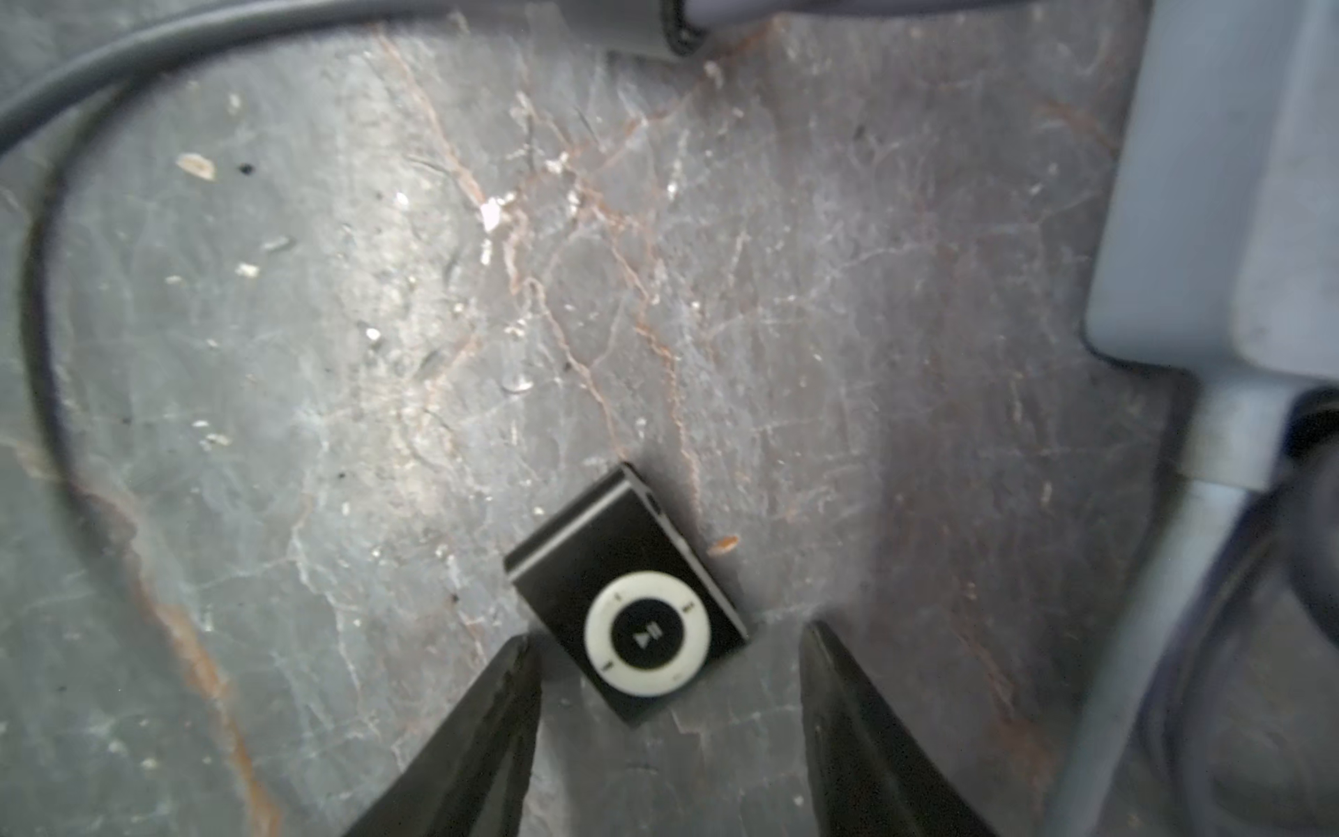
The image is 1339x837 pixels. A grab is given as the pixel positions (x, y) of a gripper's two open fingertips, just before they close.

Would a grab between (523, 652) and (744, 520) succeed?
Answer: Yes

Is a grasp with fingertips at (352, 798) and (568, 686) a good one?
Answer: No

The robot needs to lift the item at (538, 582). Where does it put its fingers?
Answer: [[529, 669], [736, 505]]

